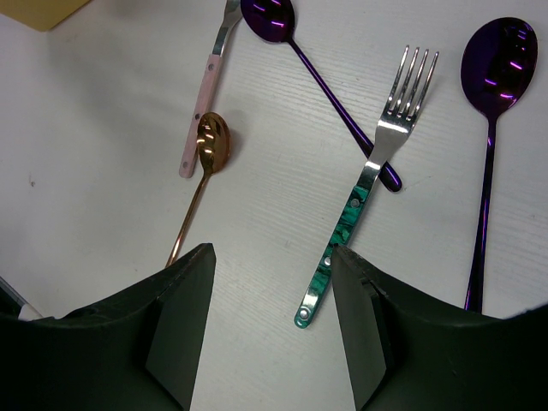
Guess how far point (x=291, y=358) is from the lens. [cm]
26.4 centimetres
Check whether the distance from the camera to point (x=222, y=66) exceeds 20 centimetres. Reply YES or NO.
YES
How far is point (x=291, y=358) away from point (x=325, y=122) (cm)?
18.7 centimetres
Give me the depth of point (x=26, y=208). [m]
0.431 metres
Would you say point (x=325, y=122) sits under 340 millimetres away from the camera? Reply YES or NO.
YES
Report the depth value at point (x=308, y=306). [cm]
25.2 centimetres
